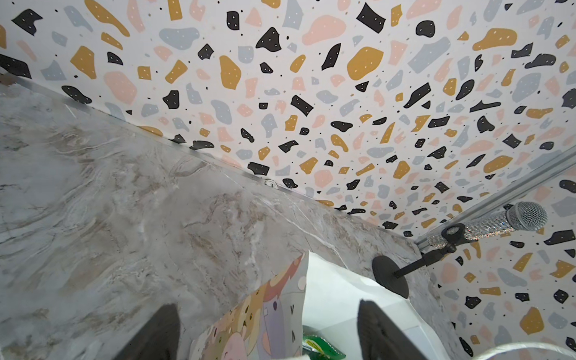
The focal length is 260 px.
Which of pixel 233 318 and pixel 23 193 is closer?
pixel 233 318

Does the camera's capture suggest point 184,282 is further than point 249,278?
No

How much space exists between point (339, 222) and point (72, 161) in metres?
0.608

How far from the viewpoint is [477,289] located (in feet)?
2.635

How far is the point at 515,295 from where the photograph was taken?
73.4cm

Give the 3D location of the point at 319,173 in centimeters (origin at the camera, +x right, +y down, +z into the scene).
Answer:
(8.1, -1.5, 68.8)

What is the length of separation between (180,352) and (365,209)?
2.034ft

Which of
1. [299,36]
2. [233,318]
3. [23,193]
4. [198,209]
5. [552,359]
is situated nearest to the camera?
[233,318]

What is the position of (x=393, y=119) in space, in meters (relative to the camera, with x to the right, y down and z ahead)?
(0.233, -0.127, 0.589)

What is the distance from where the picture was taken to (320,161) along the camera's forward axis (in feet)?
2.160

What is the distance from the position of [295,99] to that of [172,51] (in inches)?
9.61

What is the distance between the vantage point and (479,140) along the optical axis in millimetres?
658

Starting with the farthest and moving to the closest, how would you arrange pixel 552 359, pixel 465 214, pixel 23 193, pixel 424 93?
1. pixel 465 214
2. pixel 552 359
3. pixel 424 93
4. pixel 23 193

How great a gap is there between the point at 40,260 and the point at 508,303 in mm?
1022

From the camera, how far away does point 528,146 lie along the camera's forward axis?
68.9cm

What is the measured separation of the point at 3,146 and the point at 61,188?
97mm

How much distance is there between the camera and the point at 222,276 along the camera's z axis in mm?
433

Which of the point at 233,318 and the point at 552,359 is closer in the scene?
the point at 233,318

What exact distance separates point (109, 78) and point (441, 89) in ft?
2.140

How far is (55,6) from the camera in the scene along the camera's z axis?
0.361 metres

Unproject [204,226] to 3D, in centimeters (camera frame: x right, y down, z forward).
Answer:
(-15.6, 8.0, 46.5)

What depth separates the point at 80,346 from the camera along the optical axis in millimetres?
283

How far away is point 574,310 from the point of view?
0.648 metres
